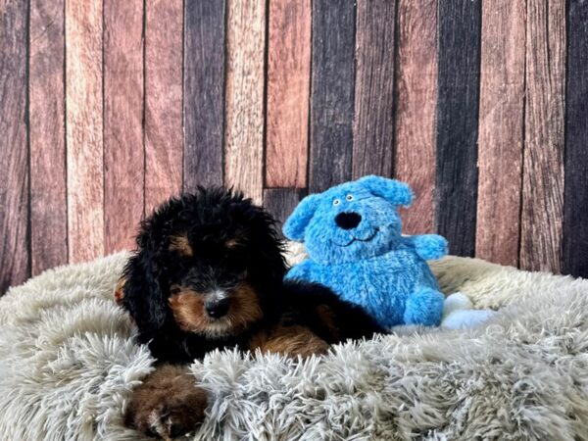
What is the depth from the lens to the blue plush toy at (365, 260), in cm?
72.7
